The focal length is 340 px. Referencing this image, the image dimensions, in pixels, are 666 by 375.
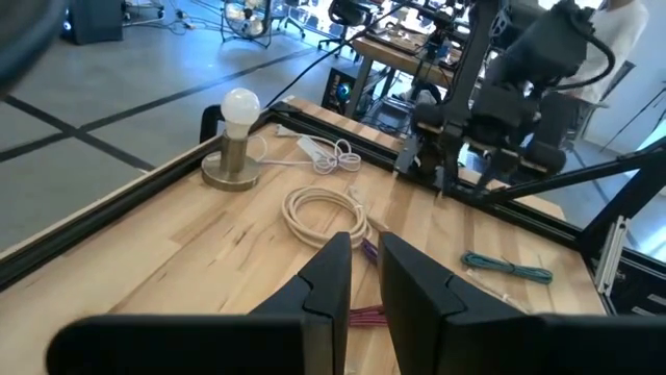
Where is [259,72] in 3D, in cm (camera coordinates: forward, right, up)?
(349.3, -78.5, 123.0)

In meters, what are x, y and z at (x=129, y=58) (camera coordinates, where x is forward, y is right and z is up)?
(2.946, -1.814, 1.165)

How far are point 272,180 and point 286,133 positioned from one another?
0.179m

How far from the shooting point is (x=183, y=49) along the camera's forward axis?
343.1 centimetres

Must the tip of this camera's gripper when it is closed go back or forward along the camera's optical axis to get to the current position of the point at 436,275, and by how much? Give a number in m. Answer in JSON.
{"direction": "back", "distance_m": 0.035}

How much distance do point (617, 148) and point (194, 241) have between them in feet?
16.203

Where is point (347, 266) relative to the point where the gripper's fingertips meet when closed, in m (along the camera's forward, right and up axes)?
(-0.030, -0.007, 0.001)

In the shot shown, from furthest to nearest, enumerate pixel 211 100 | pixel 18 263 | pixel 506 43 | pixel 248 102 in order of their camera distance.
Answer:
pixel 211 100, pixel 248 102, pixel 506 43, pixel 18 263

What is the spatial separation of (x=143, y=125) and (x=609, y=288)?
2.453m

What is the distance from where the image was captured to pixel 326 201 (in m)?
0.599

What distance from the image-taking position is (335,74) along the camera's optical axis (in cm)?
258.0

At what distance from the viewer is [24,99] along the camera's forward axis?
6.808 ft

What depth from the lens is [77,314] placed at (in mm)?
335

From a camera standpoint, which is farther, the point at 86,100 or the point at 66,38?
the point at 66,38

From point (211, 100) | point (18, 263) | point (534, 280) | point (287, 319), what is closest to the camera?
point (287, 319)

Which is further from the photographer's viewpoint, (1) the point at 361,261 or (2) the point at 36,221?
(2) the point at 36,221

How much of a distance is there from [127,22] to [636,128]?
566.0 centimetres

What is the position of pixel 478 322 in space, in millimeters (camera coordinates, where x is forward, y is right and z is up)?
(48, 20, -19)

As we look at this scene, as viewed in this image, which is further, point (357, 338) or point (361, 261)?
point (361, 261)

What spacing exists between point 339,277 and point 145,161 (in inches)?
84.73

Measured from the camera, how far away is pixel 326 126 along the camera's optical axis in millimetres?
806

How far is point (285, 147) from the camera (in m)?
0.703

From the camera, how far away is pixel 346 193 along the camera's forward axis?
63.5cm

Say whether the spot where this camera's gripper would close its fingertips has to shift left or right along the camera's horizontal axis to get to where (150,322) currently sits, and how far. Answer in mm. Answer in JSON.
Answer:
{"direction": "left", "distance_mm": 29}

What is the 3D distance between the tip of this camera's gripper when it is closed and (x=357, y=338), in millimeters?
331

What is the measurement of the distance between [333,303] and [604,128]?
4.984 meters

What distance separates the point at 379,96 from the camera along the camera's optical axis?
3.069 meters
